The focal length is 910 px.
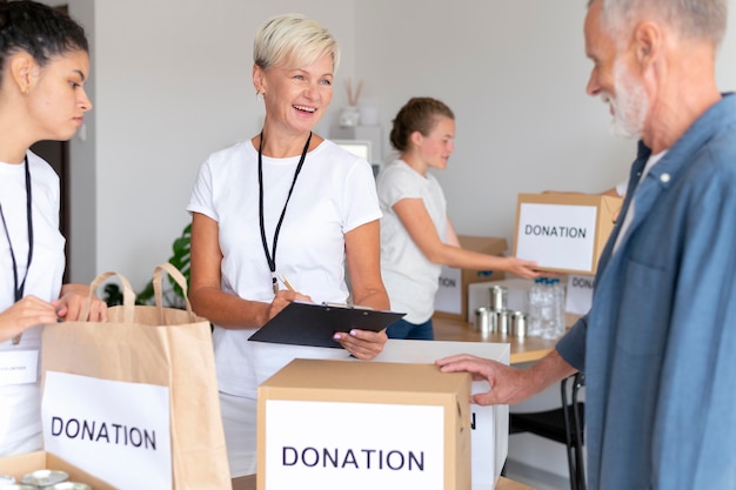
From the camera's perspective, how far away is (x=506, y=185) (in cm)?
482

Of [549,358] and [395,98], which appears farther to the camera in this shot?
[395,98]

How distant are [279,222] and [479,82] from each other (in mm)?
3153

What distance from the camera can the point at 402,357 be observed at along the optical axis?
178cm

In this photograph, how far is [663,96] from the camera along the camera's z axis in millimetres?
1261

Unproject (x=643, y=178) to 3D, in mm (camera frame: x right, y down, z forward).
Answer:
(390, -95, 1288)

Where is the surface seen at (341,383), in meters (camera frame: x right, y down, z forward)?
(-0.04, 0.22, 1.46)

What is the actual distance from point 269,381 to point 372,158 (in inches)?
164

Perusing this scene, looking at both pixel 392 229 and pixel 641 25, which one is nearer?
pixel 641 25

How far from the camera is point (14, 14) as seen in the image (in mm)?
1671

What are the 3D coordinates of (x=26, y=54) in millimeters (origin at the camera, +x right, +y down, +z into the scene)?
(-625, -348, 1663)

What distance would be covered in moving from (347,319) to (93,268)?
3968 millimetres

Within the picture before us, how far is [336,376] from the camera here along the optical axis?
4.99ft

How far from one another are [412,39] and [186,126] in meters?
1.47

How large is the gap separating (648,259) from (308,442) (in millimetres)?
592

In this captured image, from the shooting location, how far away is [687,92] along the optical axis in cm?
125

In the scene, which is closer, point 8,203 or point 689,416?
point 689,416

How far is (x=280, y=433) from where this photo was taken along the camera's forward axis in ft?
4.73

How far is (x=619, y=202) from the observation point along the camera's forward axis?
3465 millimetres

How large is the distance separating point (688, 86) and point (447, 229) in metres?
2.71

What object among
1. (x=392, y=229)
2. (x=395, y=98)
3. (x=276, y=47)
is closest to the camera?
(x=276, y=47)

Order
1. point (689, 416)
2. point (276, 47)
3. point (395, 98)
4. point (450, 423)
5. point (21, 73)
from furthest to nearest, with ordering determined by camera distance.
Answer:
point (395, 98) → point (276, 47) → point (21, 73) → point (450, 423) → point (689, 416)

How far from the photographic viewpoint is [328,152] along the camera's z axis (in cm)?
210
